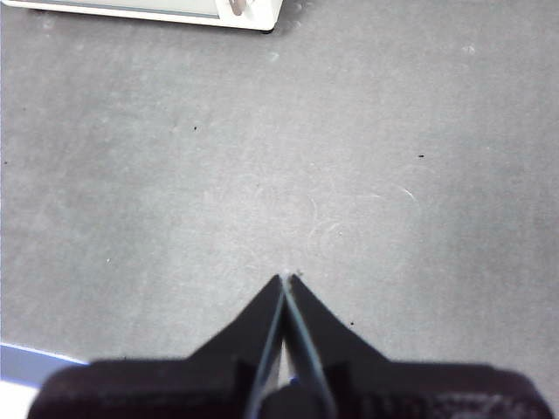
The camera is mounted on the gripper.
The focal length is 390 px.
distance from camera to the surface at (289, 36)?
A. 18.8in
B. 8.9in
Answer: A.
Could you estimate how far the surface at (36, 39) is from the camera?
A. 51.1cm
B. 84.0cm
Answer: A.
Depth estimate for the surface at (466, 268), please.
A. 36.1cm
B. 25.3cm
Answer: A.
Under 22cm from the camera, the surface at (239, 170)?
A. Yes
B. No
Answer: B.
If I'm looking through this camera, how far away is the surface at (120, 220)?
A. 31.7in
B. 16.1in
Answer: B.
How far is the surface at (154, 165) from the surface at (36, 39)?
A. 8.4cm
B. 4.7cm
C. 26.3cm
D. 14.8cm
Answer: C.
